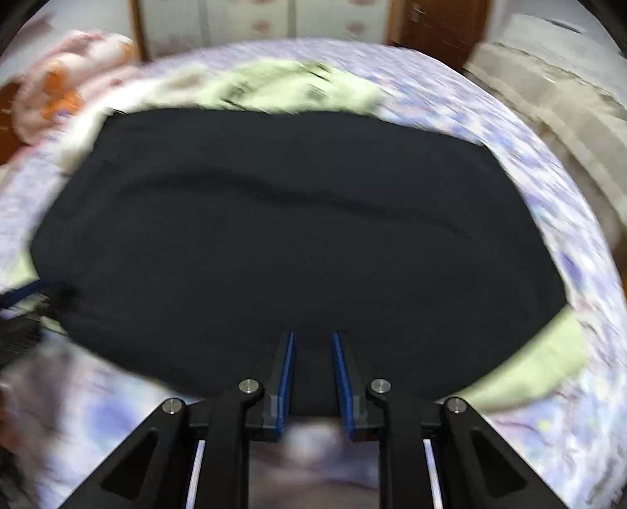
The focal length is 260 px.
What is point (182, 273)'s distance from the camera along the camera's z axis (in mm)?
150

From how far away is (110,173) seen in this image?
211 millimetres

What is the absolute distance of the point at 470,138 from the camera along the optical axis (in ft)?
0.987

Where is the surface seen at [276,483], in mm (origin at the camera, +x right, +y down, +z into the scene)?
(-19, 118, 90)

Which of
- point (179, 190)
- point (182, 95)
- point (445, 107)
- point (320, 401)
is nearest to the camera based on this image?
point (320, 401)

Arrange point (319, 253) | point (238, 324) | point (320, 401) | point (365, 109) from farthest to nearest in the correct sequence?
point (365, 109) > point (319, 253) > point (238, 324) > point (320, 401)

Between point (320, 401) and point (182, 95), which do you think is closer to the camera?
point (320, 401)

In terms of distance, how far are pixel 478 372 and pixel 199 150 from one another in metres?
0.298

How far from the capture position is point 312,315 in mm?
141

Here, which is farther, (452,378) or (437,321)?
(437,321)

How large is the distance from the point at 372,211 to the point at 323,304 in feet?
0.275

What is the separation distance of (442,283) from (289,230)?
111 millimetres

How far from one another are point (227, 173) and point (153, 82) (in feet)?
1.500

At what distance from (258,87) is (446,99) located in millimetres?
389

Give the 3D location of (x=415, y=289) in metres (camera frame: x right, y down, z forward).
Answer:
(0.065, 0.022, 0.152)

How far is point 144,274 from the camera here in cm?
14.8

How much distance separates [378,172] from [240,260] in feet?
0.460

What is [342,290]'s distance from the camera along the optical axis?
150 mm

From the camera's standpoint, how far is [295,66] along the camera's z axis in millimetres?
397

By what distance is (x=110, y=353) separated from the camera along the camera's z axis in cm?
11.6

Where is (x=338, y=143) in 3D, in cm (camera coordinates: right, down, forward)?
(2.5, -11.2, 23.6)

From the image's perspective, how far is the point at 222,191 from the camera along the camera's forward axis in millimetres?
193

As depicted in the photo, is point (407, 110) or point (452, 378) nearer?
point (452, 378)
